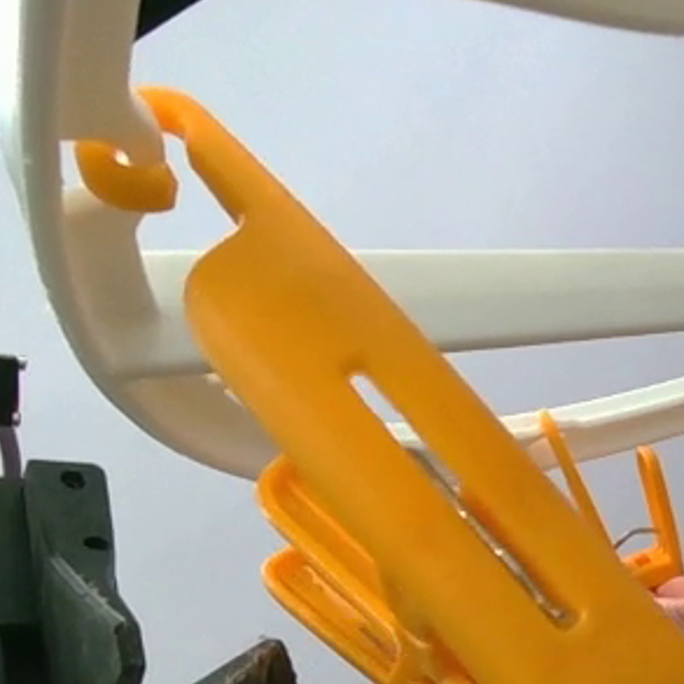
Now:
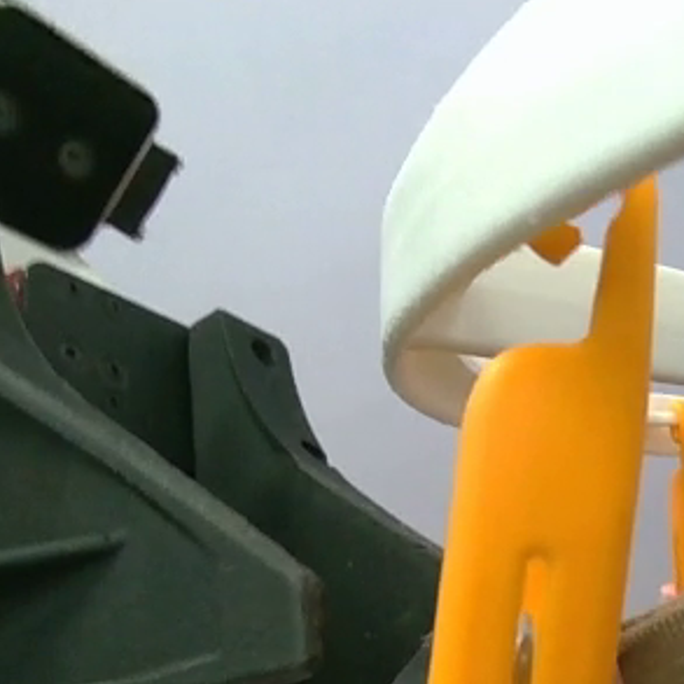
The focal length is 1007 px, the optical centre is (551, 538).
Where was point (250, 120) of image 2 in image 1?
hidden
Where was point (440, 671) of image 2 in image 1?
moved
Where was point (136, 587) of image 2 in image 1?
out of view
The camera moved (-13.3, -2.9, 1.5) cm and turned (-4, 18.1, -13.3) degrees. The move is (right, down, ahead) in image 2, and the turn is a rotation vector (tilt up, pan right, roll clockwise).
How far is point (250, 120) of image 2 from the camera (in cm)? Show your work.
Same point in image 1: hidden, so can't triangulate
Estimated depth ≈ 62.8 cm
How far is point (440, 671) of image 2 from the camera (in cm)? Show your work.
Same point in image 1: it moved, so can't triangulate
Estimated depth ≈ 8.5 cm
